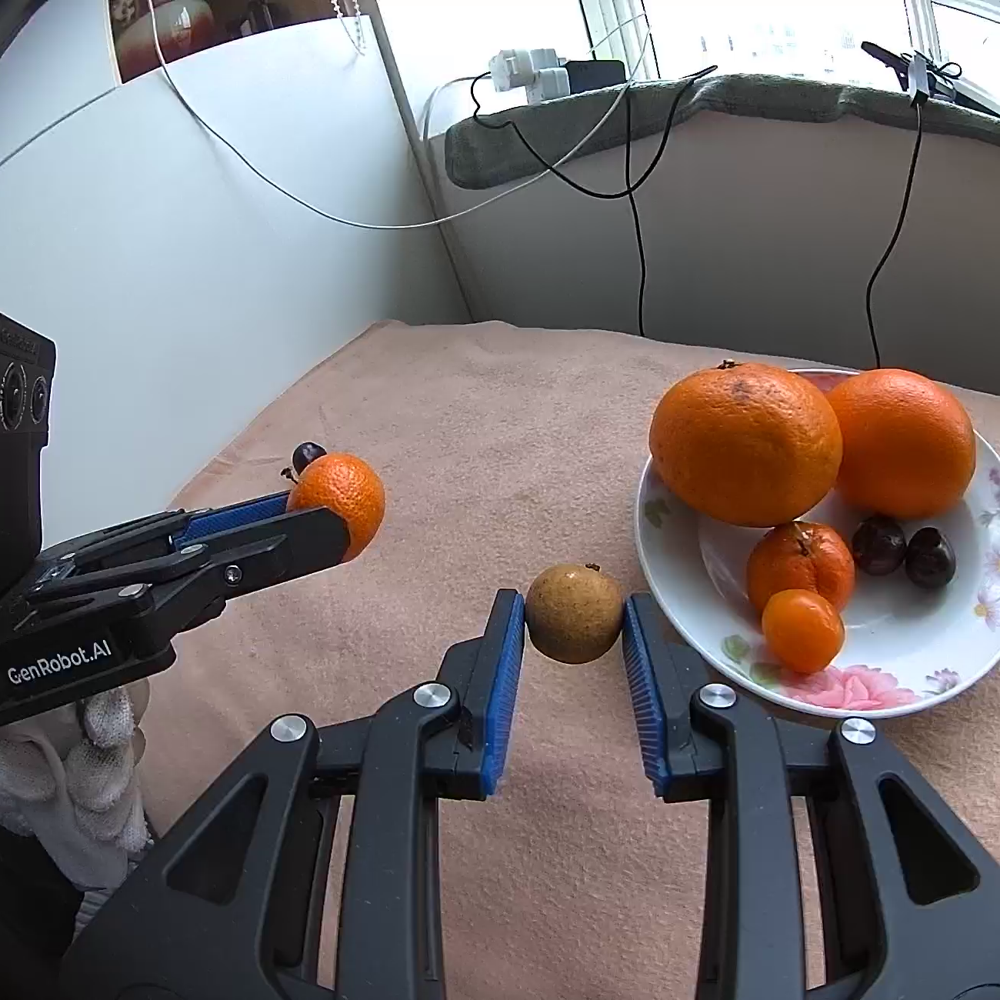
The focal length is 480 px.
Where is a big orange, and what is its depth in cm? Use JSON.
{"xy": [746, 442], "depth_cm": 13.9}
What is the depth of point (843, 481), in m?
0.17
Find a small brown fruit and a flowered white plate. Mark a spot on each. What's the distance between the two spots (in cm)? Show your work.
Small brown fruit: pixel (575, 609), depth ~ 11.0 cm
Flowered white plate: pixel (917, 647), depth ~ 12.8 cm
Difference across the image ~ 12.6 cm
Depth difference = 12.8 - 11.0 = 1.8 cm
Distance = sqrt(difference across the image**2 + depth difference**2) = sqrt(12.6**2 + 1.8**2) = 12.7 cm
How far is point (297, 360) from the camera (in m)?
0.41
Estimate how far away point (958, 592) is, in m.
0.14
